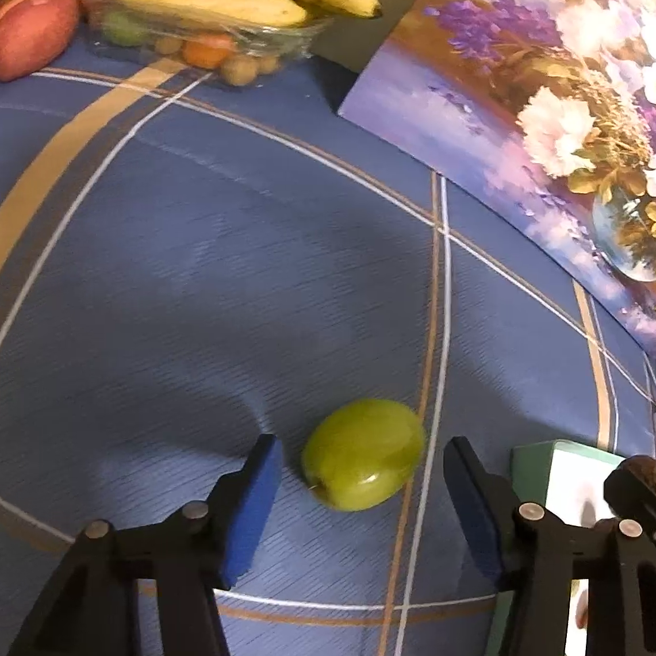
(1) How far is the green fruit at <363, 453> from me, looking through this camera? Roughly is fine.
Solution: Maybe 12 centimetres.
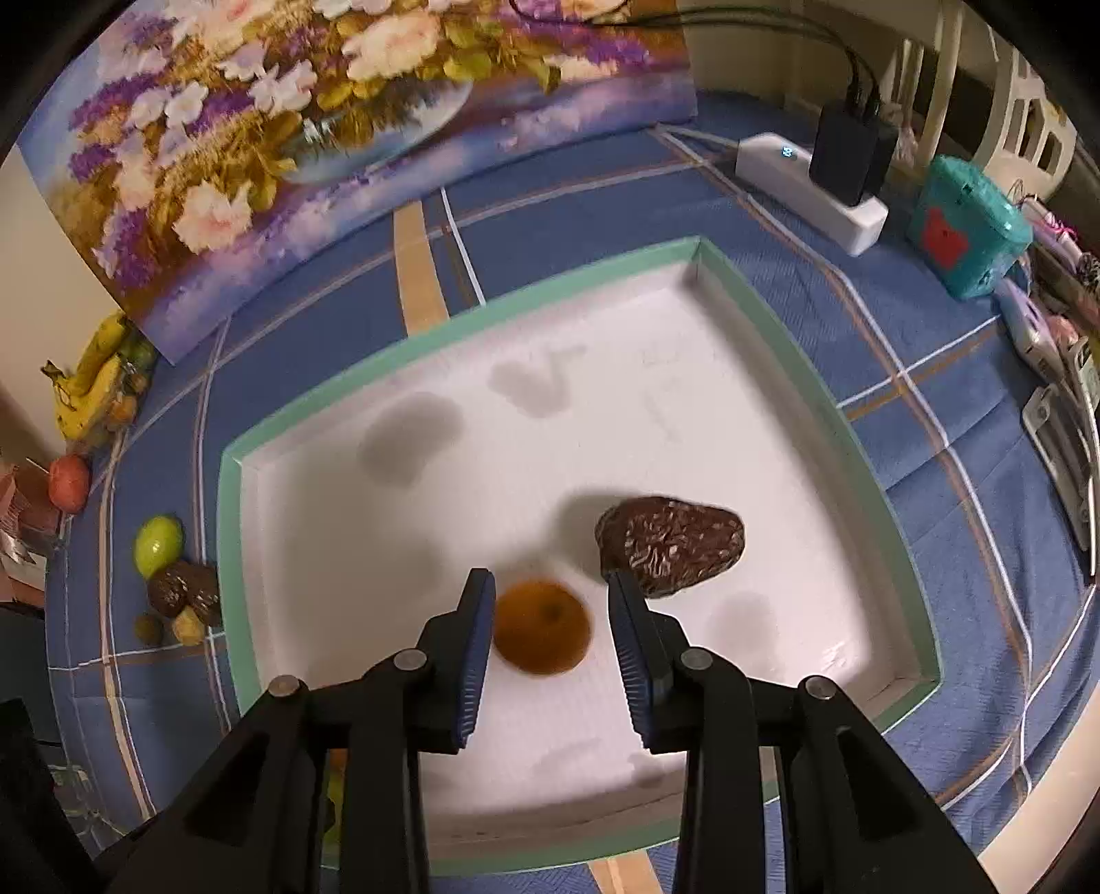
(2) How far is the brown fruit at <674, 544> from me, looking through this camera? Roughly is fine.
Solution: Maybe 13 centimetres.
